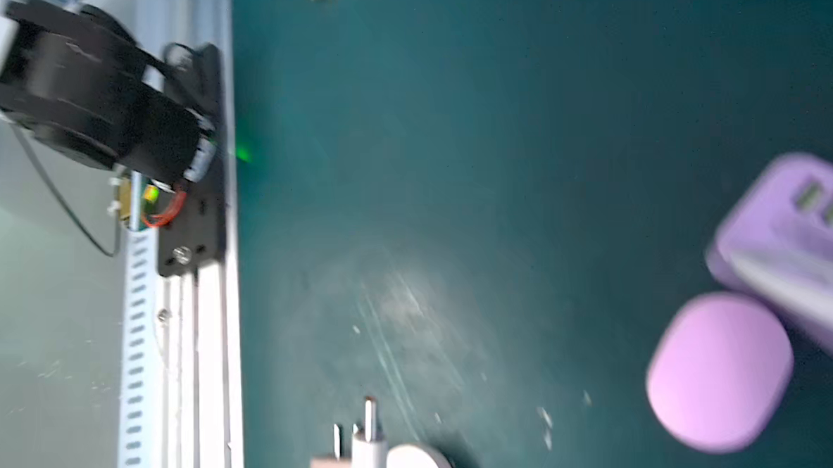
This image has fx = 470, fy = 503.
Prompt: Roughly how long would you say the lilac oval case at pixel (719, 371) is in mm? A rough figure will do.
Response: 61 mm

Prompt: From this vantage point, how far off is the lilac oval case at pixel (719, 371) in mm? A rough figure will do.
Response: 193 mm

